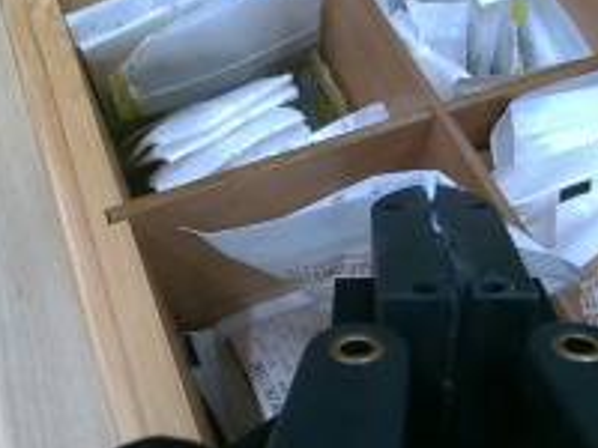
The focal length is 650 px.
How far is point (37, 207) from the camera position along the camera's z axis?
216 millimetres

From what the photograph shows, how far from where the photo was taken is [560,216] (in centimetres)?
14.2

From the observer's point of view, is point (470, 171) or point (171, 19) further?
point (171, 19)

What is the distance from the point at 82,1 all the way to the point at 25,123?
84 millimetres

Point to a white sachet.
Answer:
(321, 240)

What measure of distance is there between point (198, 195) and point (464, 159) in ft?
0.180

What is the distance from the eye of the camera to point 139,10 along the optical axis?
0.158 meters

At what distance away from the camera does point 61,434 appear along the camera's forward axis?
18.3cm

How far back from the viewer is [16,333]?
197 millimetres

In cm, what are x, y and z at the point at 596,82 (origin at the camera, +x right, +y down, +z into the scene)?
(7.3, -3.5, 15.1)

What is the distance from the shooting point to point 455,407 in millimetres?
77

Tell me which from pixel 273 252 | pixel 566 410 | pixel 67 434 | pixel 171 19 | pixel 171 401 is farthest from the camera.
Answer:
pixel 67 434

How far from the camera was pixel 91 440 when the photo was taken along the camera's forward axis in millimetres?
181

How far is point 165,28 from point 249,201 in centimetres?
5.3

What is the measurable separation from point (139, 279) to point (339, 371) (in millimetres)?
65

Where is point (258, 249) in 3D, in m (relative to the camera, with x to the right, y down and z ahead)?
(-0.008, 0.005, 0.134)

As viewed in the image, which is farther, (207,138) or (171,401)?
(207,138)

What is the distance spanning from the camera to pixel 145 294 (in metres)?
0.121
